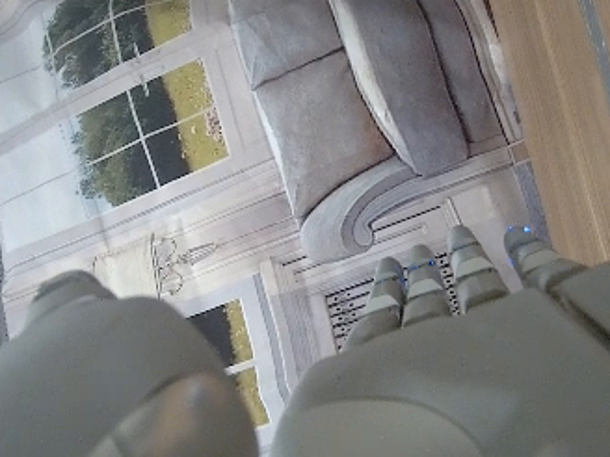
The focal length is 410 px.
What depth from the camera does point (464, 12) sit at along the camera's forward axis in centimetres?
55.4

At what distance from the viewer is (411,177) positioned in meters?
0.558

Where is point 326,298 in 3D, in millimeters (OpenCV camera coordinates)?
(33, 89, 584)

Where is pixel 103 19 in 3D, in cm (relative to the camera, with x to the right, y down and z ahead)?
(-32.8, -31.9, 71.7)

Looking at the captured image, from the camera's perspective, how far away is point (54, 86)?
0.744m

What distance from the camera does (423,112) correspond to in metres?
0.551

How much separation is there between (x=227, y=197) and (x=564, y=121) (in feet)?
1.509

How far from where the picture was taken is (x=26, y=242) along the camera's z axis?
74.3 cm

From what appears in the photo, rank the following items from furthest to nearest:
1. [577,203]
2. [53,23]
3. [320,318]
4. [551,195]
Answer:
[53,23] → [320,318] → [551,195] → [577,203]

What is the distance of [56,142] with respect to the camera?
0.734 metres

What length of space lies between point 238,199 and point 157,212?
140 mm

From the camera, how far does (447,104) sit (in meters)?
0.546

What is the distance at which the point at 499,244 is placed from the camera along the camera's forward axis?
0.517 m

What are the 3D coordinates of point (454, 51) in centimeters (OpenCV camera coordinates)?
(21.1, -23.0, 55.0)

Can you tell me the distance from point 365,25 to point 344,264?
1.044ft

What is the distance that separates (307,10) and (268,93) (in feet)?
0.435

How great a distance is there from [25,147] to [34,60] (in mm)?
145

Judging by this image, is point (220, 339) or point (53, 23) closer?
point (220, 339)

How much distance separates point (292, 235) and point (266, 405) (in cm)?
22.0

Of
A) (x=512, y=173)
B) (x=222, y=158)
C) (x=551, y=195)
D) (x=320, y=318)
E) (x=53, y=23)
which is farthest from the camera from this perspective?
(x=53, y=23)

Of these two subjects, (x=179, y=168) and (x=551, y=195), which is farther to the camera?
(x=179, y=168)

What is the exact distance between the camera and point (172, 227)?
67.5 cm

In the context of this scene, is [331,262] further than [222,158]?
No
